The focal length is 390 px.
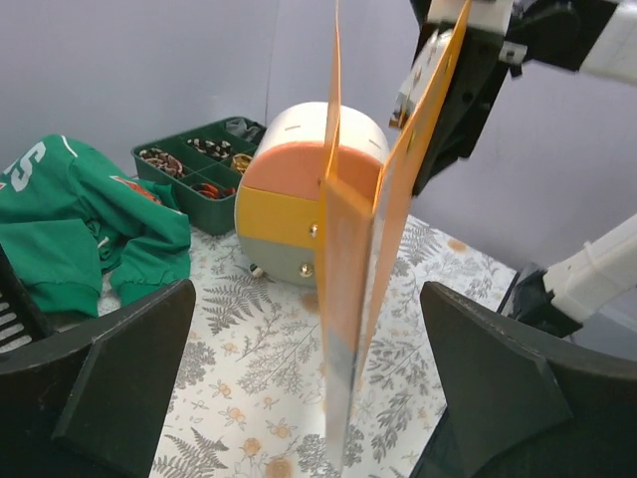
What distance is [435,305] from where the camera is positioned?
13.5 centimetres

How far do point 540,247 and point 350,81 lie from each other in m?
0.535

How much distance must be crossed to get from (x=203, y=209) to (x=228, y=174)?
0.120 metres

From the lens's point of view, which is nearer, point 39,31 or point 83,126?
point 39,31

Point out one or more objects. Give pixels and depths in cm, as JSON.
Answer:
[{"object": "round pastel container", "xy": [299, 199], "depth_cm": 50.5}, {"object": "folder", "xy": [343, 299], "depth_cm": 16.2}]

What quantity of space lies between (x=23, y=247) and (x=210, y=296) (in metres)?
0.250

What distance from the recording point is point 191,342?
1.712ft

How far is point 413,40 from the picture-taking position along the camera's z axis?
762 mm

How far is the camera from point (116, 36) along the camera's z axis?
25.85 inches

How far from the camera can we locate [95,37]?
0.629m

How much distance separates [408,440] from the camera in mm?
468

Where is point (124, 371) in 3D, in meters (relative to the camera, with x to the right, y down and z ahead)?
(-0.046, 0.032, 0.096)

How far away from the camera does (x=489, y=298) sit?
697 mm

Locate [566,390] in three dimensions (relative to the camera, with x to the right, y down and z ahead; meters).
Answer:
(0.044, 0.025, 0.066)

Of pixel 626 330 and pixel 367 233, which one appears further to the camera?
pixel 626 330

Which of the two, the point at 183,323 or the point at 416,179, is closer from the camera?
the point at 183,323

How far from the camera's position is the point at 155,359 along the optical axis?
0.115m

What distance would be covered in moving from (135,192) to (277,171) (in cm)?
23.4
